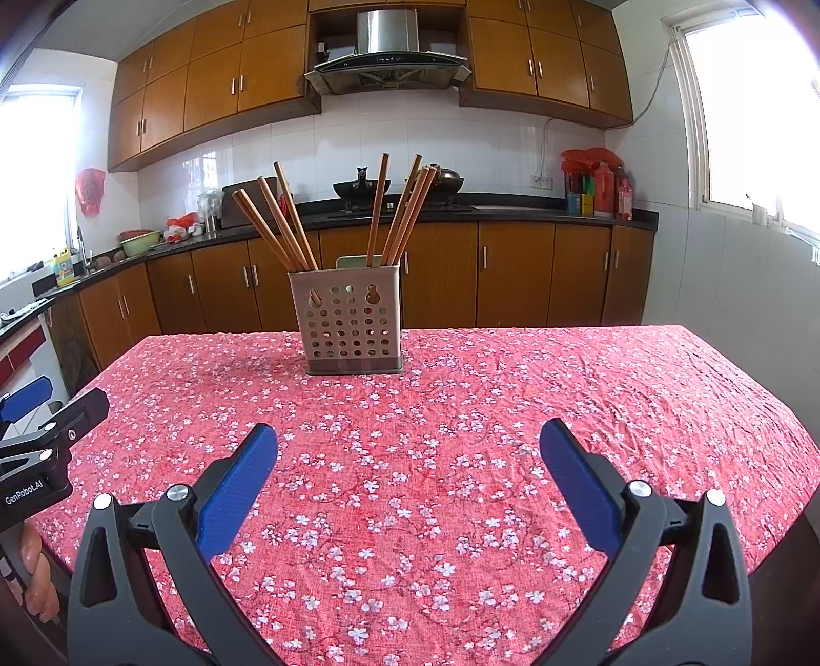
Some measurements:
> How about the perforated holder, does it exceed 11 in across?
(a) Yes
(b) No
(b)
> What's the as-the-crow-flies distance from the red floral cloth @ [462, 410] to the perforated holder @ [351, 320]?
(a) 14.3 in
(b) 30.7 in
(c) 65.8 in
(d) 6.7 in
(d)
